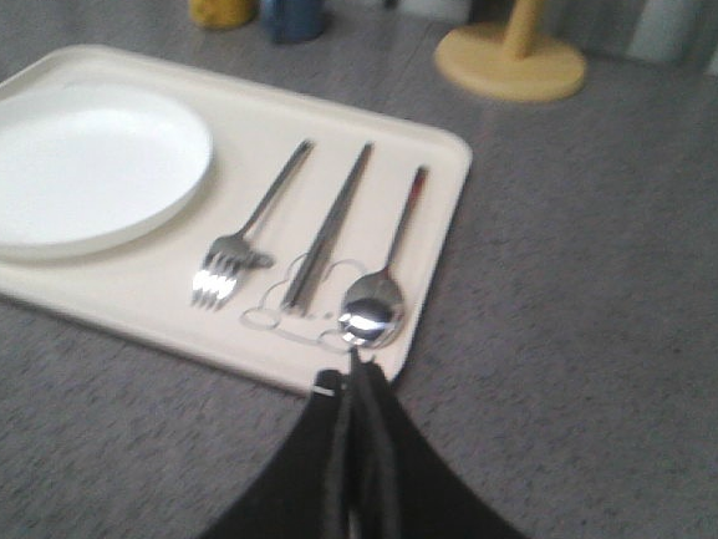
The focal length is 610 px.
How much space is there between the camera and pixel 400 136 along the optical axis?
0.500 meters

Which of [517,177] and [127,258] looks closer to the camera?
[127,258]

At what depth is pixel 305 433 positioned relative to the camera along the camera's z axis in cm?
8.9

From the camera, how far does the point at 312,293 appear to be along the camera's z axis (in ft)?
1.206

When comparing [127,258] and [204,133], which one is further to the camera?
[204,133]

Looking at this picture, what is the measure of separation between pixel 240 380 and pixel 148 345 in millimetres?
55

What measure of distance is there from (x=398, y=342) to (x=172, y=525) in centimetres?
14.5

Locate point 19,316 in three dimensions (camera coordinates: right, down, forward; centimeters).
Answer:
(-18.6, 2.6, 33.5)

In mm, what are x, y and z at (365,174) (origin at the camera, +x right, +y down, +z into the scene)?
(5, -72, 461)

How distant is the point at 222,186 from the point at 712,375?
1.075ft

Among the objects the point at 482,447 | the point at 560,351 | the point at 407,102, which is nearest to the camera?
the point at 482,447

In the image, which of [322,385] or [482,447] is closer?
[322,385]

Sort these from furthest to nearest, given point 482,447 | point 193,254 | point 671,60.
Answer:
point 671,60
point 193,254
point 482,447

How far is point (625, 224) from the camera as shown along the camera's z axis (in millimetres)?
449

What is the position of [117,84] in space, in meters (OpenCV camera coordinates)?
(-0.208, -0.160, 0.520)

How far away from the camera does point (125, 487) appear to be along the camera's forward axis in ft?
0.896

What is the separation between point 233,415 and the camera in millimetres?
305

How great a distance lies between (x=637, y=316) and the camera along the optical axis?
0.381m

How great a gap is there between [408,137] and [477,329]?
0.200 m

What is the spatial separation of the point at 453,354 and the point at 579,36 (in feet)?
1.595

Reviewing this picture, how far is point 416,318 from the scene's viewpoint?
345 mm

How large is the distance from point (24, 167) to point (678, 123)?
54.7 cm

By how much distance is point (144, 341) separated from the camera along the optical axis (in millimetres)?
330
